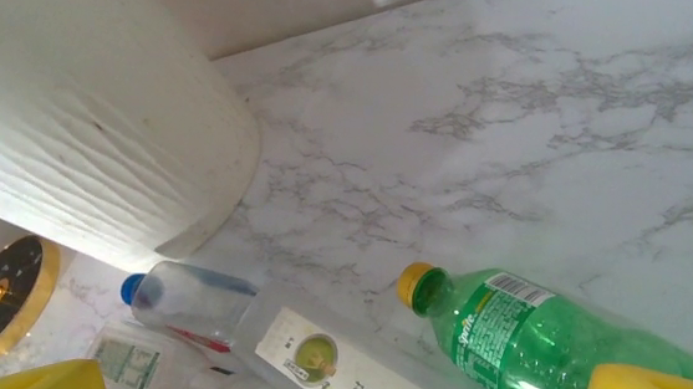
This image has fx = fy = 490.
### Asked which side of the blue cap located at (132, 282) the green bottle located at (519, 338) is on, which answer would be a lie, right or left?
left

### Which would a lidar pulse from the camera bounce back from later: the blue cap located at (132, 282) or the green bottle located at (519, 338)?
the blue cap

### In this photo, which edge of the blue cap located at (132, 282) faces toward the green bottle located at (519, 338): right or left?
right

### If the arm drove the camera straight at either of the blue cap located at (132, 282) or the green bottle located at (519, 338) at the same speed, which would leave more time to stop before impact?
the blue cap

